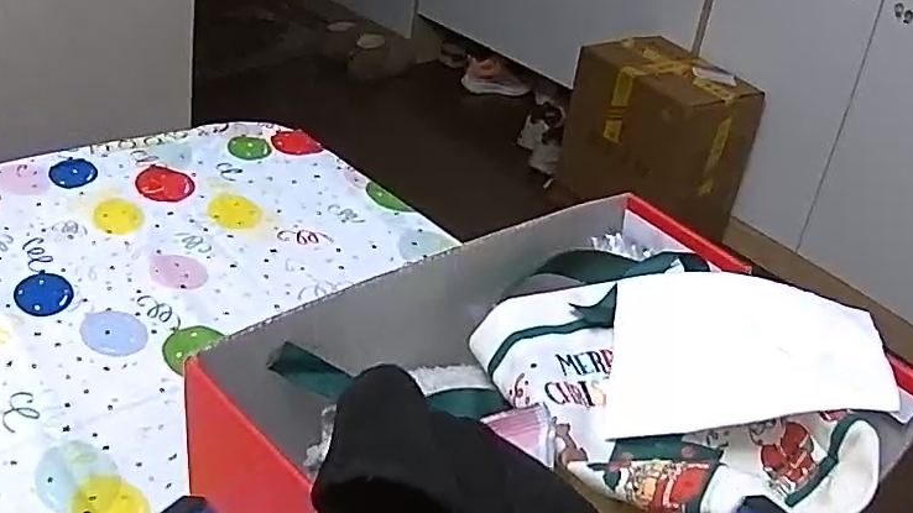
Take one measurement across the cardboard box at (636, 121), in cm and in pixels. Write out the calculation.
Real size ≈ 43.2 cm
Edges: (571, 102), (748, 156)
Apparent size = sqrt((748 - 571)^2 + (156 - 102)^2) = 185 px
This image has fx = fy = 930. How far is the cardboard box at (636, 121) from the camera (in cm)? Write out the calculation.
Distance from the camera = focal length * real size / apparent size = 930 * 43.2 / 185 = 217.2 cm
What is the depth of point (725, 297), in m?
0.42
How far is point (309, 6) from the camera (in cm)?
310.8
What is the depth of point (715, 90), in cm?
198.1
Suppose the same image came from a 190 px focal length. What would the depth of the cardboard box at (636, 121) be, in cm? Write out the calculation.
Distance from the camera = focal length * real size / apparent size = 190 * 43.2 / 185 = 44.4 cm
